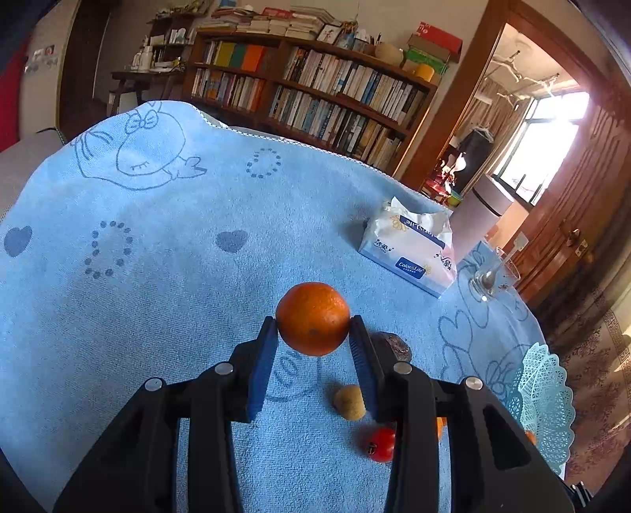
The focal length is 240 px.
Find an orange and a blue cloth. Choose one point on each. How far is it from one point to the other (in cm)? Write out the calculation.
Orange: at (312, 314), depth ~ 11.3 cm
Blue cloth: at (154, 241), depth ~ 19.0 cm
Offset in the image plane ~ 15.2 cm
Depth offset = 19.0 - 11.3 = 7.7 cm
Total distance = sqrt(offset in the image plane**2 + depth offset**2) = sqrt(15.2**2 + 7.7**2) = 17.0 cm
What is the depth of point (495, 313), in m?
0.317
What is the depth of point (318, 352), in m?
0.118
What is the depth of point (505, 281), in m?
0.302
